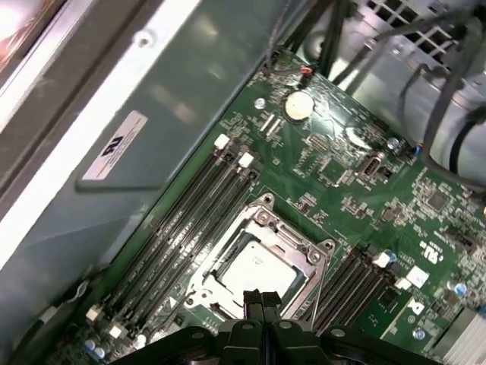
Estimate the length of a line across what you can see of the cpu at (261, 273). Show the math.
Actual span ≈ 4.2 cm
Opposite edges: (237, 302), (275, 257)
Span in pixels = √((275 - 237)² + (302 - 257)²) = 59 px
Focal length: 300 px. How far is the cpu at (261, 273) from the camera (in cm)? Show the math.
Depth = focal length × actual span / span in pixels = 300 × 4.2 / 59 = 21.4 cm
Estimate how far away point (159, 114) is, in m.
0.124
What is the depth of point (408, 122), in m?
0.232
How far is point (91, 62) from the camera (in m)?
0.070
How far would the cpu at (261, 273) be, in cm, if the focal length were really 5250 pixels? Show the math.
Depth = focal length × actual span / span in pixels = 5250 × 4.2 / 59 = 373.7 cm
